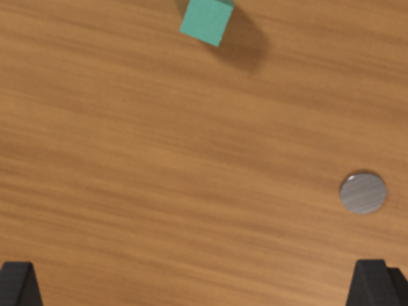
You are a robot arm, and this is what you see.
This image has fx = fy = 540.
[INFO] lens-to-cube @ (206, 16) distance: 25.5 cm
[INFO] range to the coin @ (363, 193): 30.2 cm
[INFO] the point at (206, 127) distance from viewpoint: 29.7 cm
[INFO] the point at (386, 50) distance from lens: 27.4 cm
